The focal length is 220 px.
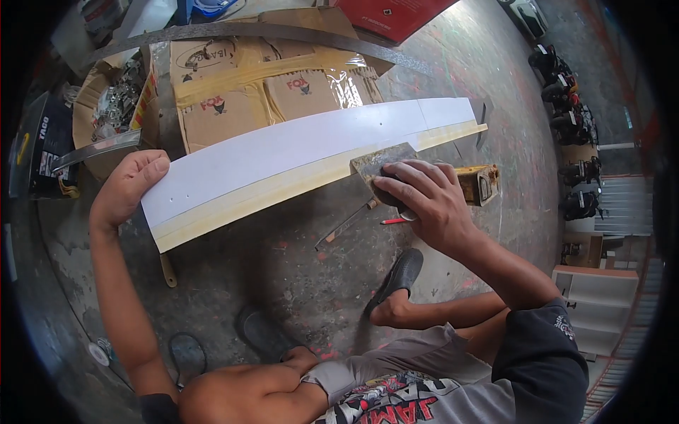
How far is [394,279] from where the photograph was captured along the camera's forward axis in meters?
0.64

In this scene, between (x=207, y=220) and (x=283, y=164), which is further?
(x=283, y=164)

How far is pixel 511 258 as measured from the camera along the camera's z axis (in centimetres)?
24.5

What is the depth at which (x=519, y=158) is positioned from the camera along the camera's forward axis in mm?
1302

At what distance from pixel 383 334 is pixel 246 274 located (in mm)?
528

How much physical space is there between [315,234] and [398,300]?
0.31 meters

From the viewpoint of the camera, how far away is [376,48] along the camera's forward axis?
34.6 centimetres

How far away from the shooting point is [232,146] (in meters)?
0.25

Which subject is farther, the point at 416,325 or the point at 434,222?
the point at 416,325

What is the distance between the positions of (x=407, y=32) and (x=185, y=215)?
0.65 meters

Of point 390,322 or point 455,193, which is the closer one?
point 455,193

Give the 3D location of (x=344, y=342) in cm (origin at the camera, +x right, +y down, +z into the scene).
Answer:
(2.2, 44.6, 61.5)

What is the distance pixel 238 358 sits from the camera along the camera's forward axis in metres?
0.47

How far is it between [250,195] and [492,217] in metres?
1.26

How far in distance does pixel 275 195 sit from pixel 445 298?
92.2 cm

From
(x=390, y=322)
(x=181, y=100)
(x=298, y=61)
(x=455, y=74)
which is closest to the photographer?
(x=181, y=100)

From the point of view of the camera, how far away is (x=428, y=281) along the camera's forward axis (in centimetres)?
78.6

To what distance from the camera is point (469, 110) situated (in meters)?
0.45

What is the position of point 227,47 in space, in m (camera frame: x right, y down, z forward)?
(-0.179, -0.259, 0.249)

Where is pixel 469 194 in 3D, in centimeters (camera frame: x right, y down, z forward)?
(39.2, -3.6, 56.2)

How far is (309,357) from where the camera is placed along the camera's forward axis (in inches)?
18.83

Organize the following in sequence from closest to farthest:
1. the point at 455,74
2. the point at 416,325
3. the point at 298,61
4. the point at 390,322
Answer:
the point at 298,61 < the point at 416,325 < the point at 390,322 < the point at 455,74

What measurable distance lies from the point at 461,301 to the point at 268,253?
509mm
